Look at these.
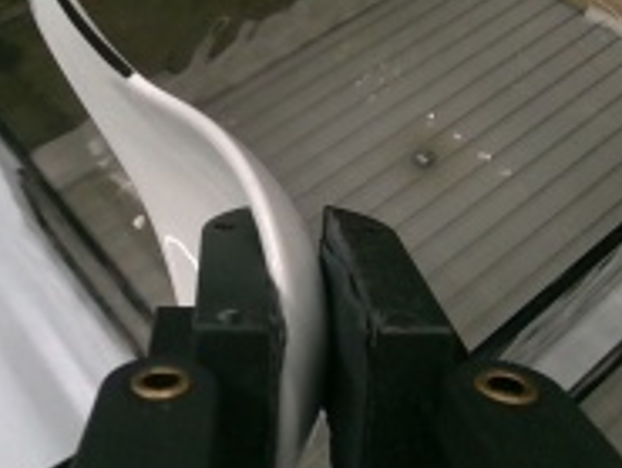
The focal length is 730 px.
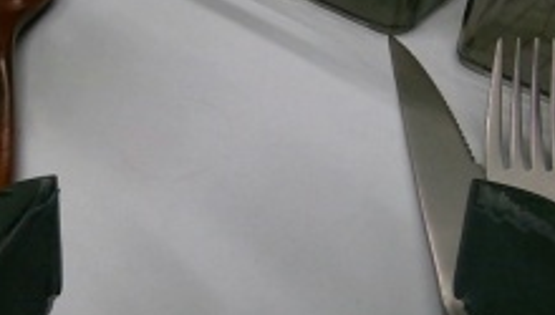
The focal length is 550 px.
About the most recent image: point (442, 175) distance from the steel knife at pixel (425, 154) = 0.9 cm
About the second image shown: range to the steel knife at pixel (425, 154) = 17.8 cm
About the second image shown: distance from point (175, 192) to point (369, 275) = 6.4 cm
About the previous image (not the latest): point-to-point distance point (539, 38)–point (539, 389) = 27.0 cm
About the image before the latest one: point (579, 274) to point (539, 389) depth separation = 8.8 cm
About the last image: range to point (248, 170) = 17.8 cm
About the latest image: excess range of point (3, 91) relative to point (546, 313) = 11.7 cm
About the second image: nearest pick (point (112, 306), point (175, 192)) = point (112, 306)
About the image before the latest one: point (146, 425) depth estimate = 6.2 cm
